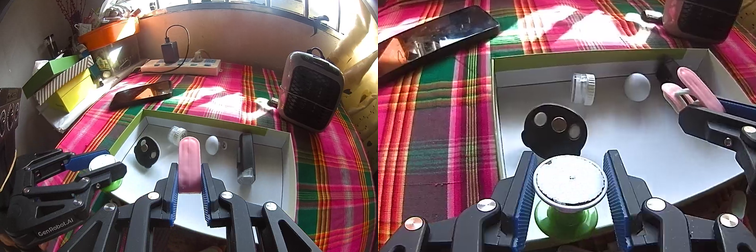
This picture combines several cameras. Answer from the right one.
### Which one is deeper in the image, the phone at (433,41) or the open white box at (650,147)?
The phone.

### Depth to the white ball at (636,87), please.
22.1 cm.

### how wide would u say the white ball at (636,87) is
2.5 cm.

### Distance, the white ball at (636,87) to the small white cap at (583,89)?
5.2 cm.

